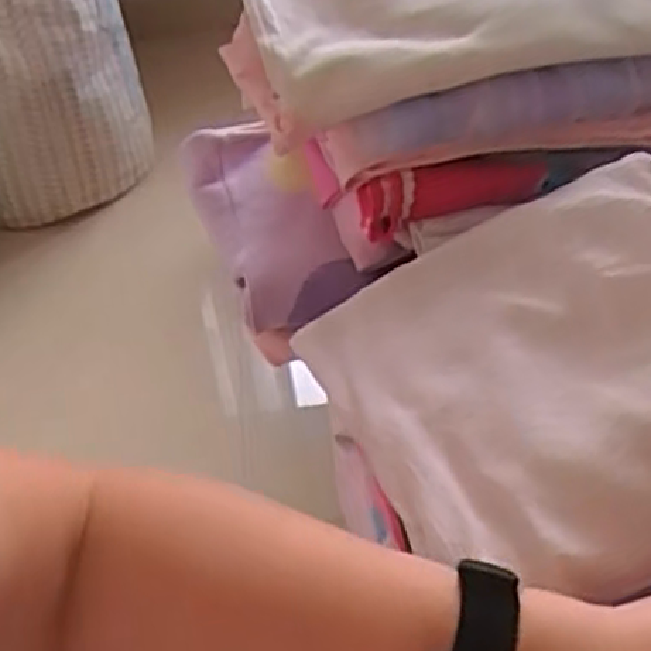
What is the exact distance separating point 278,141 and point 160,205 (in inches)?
44.95

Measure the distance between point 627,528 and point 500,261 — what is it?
0.584 ft

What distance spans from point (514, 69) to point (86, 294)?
1.303m

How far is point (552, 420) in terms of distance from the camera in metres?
0.475

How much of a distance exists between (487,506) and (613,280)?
0.145m

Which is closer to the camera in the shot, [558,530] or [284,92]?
[558,530]

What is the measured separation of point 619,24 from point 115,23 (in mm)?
1209

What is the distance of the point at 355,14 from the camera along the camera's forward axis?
616mm

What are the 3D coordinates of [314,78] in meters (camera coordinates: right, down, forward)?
(-0.007, -0.149, 0.571)

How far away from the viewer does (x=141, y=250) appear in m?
1.718

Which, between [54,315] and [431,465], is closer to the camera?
[431,465]

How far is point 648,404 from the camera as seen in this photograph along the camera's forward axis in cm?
46.1

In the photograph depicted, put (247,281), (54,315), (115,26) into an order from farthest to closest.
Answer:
(54,315), (115,26), (247,281)

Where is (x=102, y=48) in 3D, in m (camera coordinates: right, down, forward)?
(-0.370, -0.459, 1.576)

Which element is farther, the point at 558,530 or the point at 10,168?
the point at 10,168

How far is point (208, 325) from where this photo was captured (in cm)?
169.2

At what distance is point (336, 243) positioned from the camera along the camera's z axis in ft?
2.300

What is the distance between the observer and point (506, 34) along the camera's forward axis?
22.72 inches

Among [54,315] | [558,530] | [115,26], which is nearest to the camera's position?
[558,530]

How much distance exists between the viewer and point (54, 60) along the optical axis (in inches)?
59.23

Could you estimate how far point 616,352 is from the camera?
0.486 meters

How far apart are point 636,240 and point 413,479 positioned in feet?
0.589

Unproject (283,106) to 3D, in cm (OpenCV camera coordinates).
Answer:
(-2.7, -13.9, 60.2)
